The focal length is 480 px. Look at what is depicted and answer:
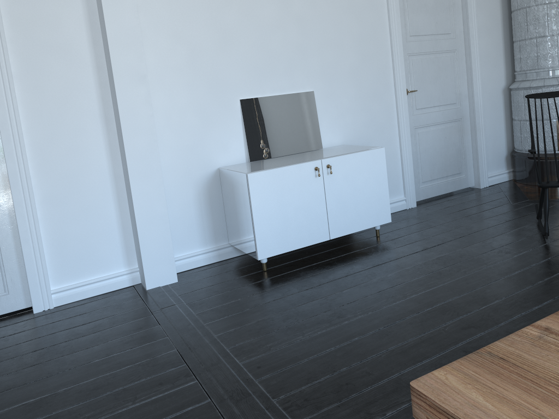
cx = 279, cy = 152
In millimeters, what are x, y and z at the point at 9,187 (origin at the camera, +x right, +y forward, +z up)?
(-1766, 3145, -234)

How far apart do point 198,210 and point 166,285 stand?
0.61 meters

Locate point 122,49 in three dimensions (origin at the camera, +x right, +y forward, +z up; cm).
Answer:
(-105, 319, 68)

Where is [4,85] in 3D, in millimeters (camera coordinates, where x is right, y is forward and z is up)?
(-1735, 3034, 422)

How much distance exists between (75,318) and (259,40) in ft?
7.88

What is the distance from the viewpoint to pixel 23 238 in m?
3.12

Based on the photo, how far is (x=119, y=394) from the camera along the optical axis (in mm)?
2144

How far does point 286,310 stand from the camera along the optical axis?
2.79 meters

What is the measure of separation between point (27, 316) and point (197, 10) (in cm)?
242

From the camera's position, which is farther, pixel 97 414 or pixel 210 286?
pixel 210 286

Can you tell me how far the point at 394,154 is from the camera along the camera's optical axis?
4596mm

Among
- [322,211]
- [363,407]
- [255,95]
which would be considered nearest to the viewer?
[363,407]

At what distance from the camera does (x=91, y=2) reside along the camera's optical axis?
328cm

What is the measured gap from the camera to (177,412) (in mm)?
1968

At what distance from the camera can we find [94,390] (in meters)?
2.19

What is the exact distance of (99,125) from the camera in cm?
334

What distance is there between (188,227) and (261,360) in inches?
61.9

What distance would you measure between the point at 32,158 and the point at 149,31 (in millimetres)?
1184

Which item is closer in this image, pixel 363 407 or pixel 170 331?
pixel 363 407

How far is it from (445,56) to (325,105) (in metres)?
1.59

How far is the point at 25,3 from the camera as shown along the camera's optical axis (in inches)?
122

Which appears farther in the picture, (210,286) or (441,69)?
(441,69)

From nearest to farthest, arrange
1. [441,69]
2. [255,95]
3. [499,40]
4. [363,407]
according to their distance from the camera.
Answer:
[363,407], [255,95], [441,69], [499,40]
